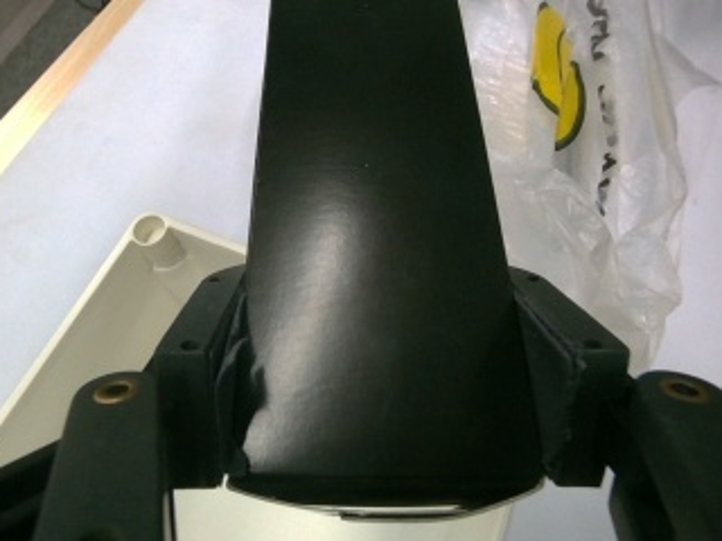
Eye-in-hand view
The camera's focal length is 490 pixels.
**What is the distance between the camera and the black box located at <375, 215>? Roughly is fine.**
10 cm

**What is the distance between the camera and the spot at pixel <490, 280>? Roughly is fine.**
10 cm

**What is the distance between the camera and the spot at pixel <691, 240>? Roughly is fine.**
32 cm

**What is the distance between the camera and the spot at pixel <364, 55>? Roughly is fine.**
14 cm

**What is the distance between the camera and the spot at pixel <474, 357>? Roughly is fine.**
9 cm

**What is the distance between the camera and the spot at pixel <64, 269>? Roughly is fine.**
31 cm

